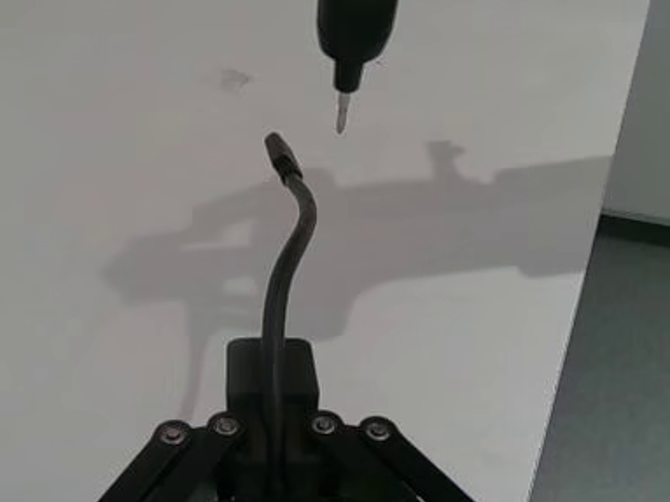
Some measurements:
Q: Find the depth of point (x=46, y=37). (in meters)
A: Maybe 0.489 m.
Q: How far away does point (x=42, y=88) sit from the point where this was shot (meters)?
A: I'd estimate 0.445 m.
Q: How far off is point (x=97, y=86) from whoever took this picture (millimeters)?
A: Maybe 451 mm.
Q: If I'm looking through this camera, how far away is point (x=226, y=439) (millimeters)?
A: 142 mm, roughly.
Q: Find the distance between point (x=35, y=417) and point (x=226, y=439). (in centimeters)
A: roughly 17.5 cm
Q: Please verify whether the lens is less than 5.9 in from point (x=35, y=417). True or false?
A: False
